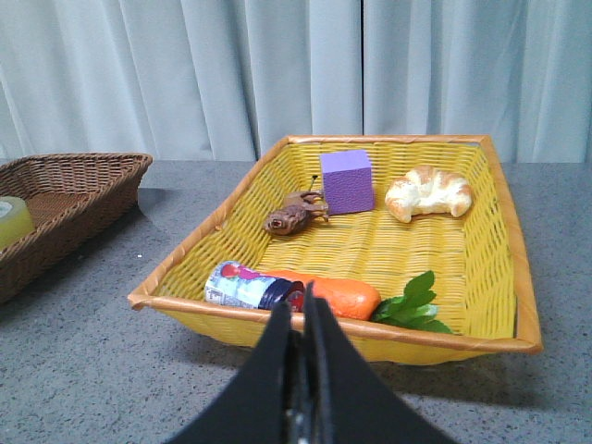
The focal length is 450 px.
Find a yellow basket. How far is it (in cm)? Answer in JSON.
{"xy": [474, 252], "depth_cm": 44.6}
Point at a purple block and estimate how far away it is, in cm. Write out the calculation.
Location: (346, 170)
Edge pixels: (344, 151), (350, 211)
Apparent size = sqrt((350 - 344)^2 + (211 - 151)^2) = 60 px
Actual size ≈ 7.9 cm
Distance from the camera = focal length * actual size / apparent size = 450 * 7.9 / 60 = 59.2 cm
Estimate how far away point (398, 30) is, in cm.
67.3
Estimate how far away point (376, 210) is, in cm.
57.3
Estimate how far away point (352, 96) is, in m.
0.730
